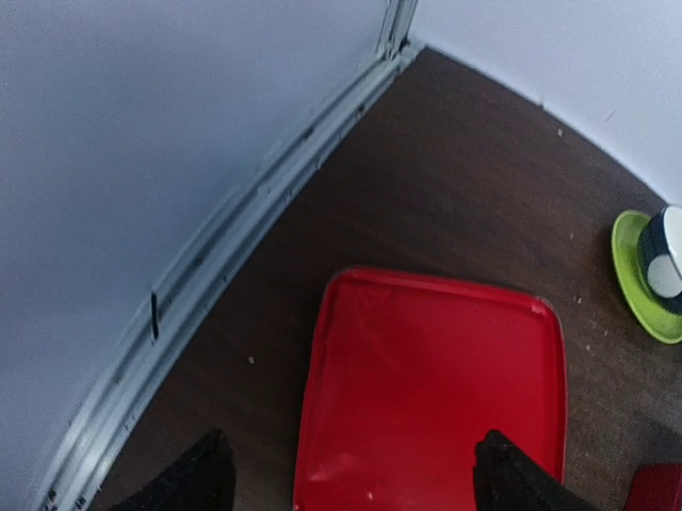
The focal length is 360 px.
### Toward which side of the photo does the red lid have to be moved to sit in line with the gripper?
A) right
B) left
B

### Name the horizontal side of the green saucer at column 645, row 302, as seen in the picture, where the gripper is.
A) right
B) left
B

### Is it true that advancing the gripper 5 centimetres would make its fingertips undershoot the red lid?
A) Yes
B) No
A

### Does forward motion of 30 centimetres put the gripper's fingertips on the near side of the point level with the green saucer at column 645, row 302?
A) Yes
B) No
B

